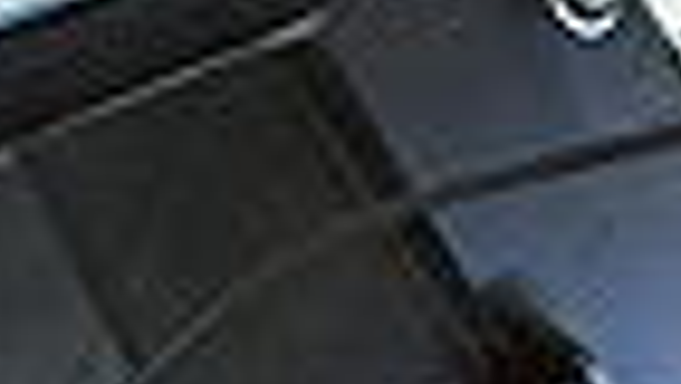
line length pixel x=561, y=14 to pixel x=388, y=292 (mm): 214
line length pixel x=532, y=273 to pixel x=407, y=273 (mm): 71
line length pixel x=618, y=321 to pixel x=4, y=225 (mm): 350
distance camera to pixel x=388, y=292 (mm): 504
